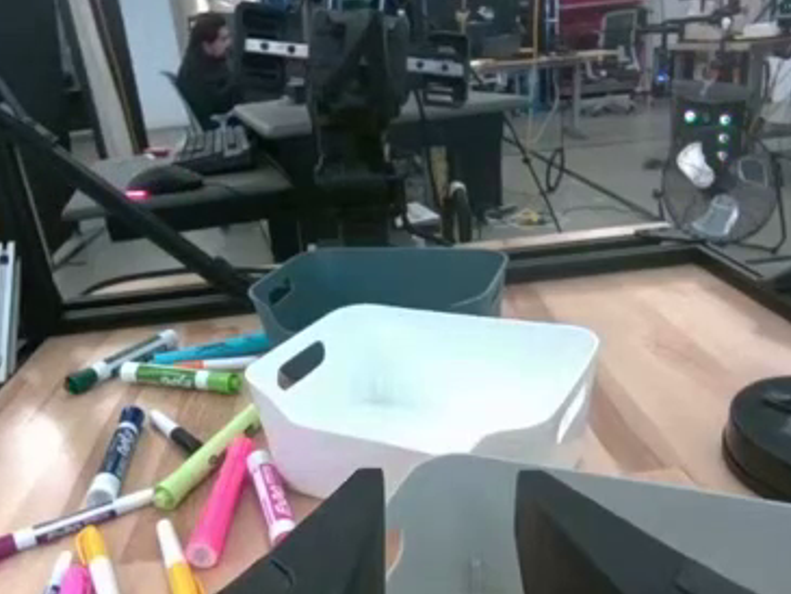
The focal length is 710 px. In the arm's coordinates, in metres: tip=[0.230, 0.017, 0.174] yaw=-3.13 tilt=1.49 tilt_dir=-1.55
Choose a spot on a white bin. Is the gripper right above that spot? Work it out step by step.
White bin: at (432, 382)
Going straight down, the gripper lands: below the image
Gap right in the image ≈ 0.013 m
Gap up in the image ≈ 0.367 m
Image right, in the arm's axes = (cos(yaw), sin(yaw)) = (cos(-3.13), sin(-3.13)) = (-1.000, -0.012)
Image up, in the arm's axes = (-sin(yaw), cos(yaw)) = (0.012, -1.000)
Move = gap right · image right + gap up · image up = 0.013 · (-1.000, -0.012) + 0.367 · (0.012, -1.000) = (-0.009, -0.367) m
Goal = tip + move = (0.230, 0.017) + (-0.009, -0.367) = (0.221, -0.350) m
Distance to move = √((-0.009)² + (-0.367)²) = 0.367 m
Lined up (within 0.02 m)? 0.367 ≥ 0.02, so no
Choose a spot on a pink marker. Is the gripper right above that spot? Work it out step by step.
Pink marker: at (215, 519)
Going straight down, the gripper lands: below the image
Gap right in the image ≈ -0.122 m
Gap up in the image ≈ 0.247 m
Image right, in the arm's axes = (cos(yaw), sin(yaw)) = (cos(-3.13), sin(-3.13)) = (-1.000, -0.012)
Image up, in the arm's axes = (-sin(yaw), cos(yaw)) = (0.012, -1.000)
Move = gap right · image right + gap up · image up = -0.122 · (-1.000, -0.012) + 0.247 · (0.012, -1.000) = (0.125, -0.246) m
Goal = tip + move = (0.230, 0.017) + (0.125, -0.246) = (0.355, -0.229) m
Distance to move = √(0.125² + (-0.246)²) = 0.276 m
Lined up (within 0.02 m)? 0.276 ≥ 0.02, so no
